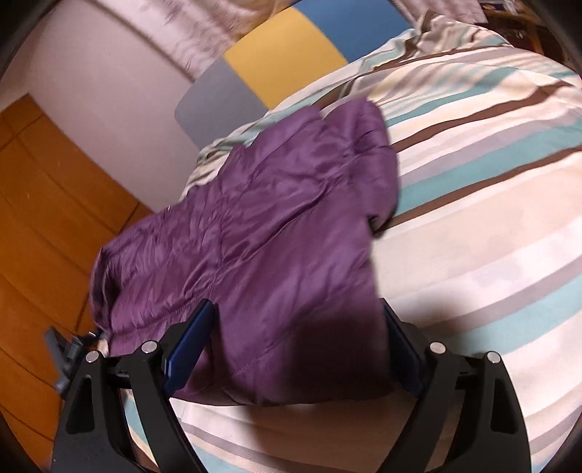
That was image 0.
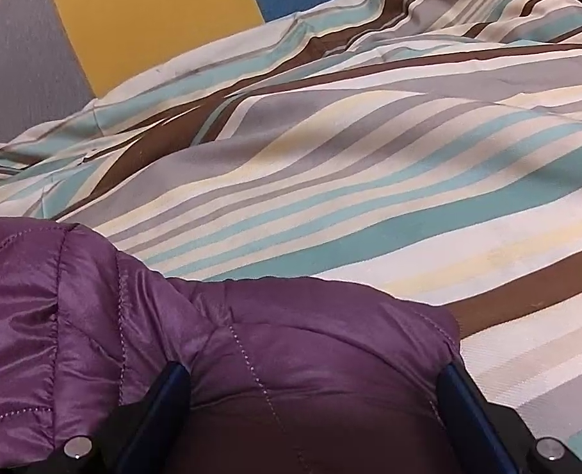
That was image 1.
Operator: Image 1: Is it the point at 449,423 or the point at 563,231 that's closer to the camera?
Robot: the point at 449,423
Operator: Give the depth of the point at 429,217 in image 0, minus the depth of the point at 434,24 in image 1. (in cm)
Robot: -51.0 cm
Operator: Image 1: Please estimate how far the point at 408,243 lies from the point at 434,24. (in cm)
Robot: 64.9 cm
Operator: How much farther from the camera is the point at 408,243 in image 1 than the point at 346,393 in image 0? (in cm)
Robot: 9.1 cm
